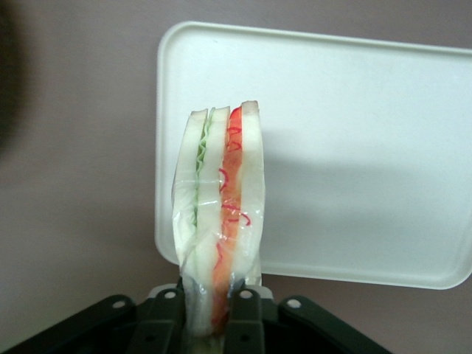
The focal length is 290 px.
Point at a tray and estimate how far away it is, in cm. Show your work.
Location: (366, 119)
Edge pixels: (304, 277), (326, 35)
Apparent size = sqrt((326 - 304)^2 + (277 - 35)^2) = 243 px
Real size: about 27.5 cm
Depth = focal length * real size / apparent size = 290 * 27.5 / 243 = 32.8 cm
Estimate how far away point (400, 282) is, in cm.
35.4
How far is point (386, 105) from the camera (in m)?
0.30
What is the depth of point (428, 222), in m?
0.33
